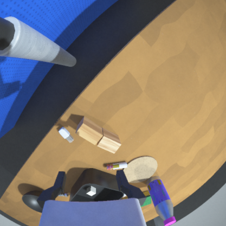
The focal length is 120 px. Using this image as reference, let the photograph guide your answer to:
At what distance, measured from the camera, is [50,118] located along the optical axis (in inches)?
40.61

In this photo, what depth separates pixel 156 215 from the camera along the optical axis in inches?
18.20

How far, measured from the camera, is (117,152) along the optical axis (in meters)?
0.283

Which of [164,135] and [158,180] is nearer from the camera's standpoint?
[164,135]

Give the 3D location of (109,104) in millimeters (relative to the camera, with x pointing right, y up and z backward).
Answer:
(-7, 17, -243)

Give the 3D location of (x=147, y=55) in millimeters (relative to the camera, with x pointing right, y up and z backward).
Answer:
(72, 112, -223)

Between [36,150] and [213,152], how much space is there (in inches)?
23.45

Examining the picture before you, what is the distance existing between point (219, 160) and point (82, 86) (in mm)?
1040

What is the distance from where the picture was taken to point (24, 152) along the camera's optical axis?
110.6cm

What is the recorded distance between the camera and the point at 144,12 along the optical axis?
2.788 feet

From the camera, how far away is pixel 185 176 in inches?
14.50

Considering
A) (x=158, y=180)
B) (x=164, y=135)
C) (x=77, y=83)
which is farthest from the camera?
(x=77, y=83)

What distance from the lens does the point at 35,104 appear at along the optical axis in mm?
966

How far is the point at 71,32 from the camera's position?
685 mm

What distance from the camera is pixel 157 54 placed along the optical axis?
225 millimetres

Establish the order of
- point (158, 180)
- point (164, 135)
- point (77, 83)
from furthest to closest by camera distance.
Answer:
point (77, 83)
point (158, 180)
point (164, 135)

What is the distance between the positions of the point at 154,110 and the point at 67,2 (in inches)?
21.29

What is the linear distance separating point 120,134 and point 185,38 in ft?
0.889

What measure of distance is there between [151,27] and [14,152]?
1659 millimetres

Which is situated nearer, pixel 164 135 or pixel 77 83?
pixel 164 135

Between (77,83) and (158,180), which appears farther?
(77,83)

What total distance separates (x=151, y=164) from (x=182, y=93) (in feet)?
0.643

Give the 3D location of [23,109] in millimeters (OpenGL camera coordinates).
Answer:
(-838, 45, -957)
